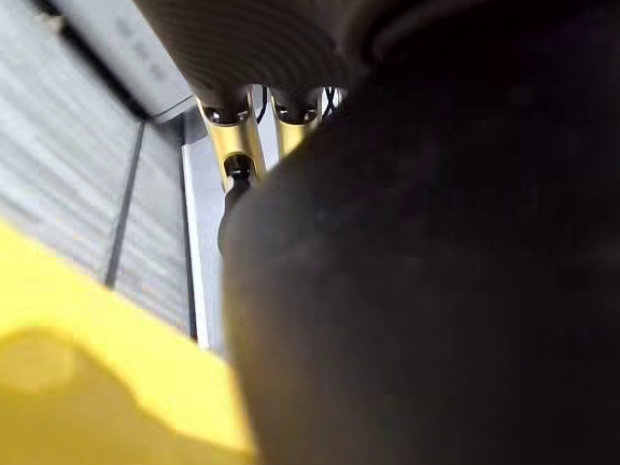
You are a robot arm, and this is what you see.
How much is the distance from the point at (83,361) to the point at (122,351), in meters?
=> Straight line: 0.014 m.
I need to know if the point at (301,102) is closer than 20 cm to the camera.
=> yes
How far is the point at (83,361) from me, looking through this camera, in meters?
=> It's 0.112 m away.
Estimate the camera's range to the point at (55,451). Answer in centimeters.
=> Depth: 9.6 cm.
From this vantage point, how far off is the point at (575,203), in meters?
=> Looks like 0.041 m.
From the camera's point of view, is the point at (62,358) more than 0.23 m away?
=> no
